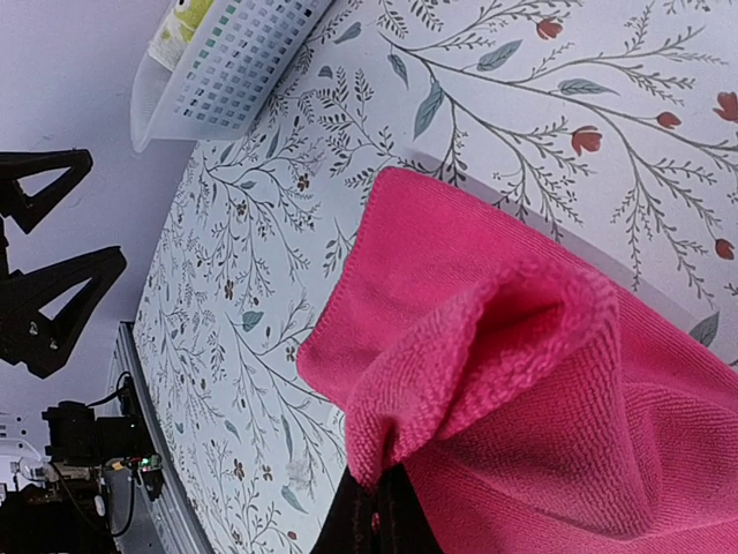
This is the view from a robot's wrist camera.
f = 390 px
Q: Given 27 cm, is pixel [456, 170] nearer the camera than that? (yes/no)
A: yes
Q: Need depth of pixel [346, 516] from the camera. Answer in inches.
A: about 2.6 in
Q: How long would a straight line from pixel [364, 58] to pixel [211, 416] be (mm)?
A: about 344 mm
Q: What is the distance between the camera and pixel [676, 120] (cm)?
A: about 12.8 cm
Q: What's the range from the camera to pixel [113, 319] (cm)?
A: about 60.5 cm
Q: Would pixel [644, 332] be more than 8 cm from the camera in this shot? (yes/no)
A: yes
